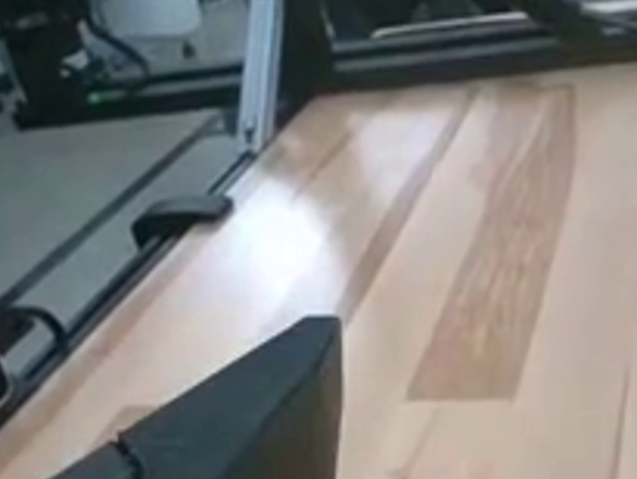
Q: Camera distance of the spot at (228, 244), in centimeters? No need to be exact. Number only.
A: 60
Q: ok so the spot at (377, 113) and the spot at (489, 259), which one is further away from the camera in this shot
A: spot at (377, 113)
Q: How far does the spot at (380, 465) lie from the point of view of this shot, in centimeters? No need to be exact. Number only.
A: 38
